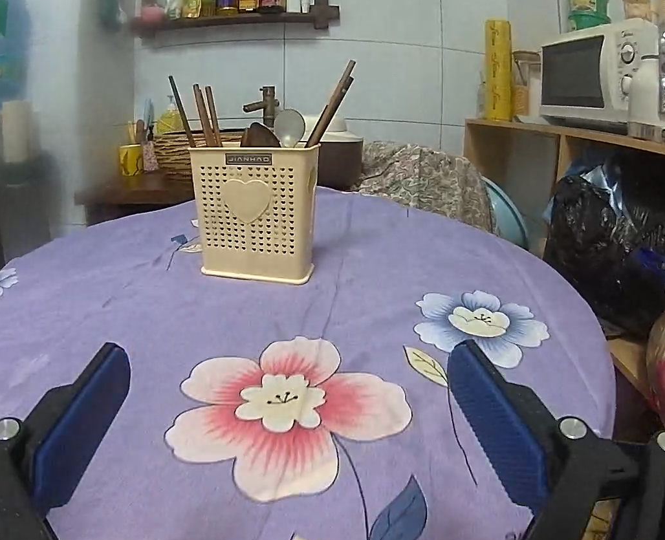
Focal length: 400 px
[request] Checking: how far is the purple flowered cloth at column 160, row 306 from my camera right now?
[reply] 38.1 cm
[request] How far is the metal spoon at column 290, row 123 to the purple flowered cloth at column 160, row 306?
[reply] 67.8 cm
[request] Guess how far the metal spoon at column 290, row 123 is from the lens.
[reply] 92.4 cm
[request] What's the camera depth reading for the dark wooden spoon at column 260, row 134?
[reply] 43.2 cm
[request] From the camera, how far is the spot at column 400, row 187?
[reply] 98.3 cm
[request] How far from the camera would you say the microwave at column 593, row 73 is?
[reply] 73.3 cm
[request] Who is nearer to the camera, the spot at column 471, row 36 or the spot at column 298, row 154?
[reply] the spot at column 298, row 154
